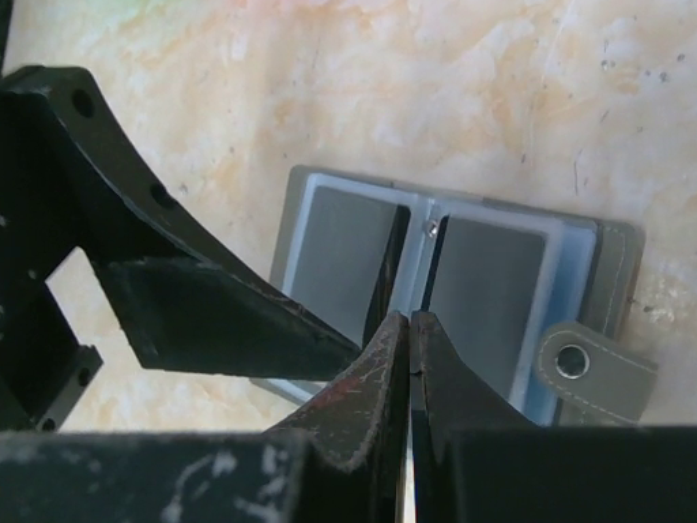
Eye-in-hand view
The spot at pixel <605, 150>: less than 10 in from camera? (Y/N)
Y
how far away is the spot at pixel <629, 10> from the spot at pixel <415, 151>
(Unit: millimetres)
about 96 mm
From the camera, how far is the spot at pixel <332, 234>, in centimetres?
about 25.0 cm
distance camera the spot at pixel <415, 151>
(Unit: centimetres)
about 24.1 cm
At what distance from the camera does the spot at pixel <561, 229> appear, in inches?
about 7.4 in
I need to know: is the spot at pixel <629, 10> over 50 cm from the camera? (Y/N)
N
